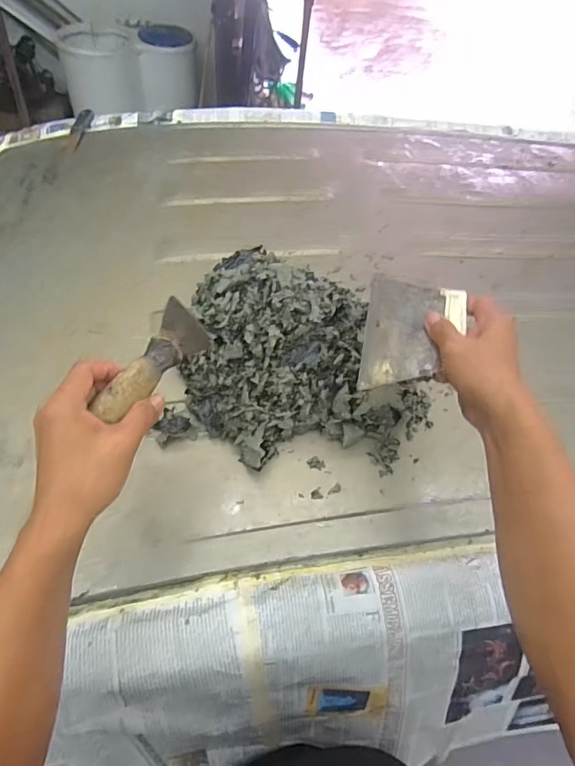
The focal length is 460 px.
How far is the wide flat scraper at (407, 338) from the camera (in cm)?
47.6
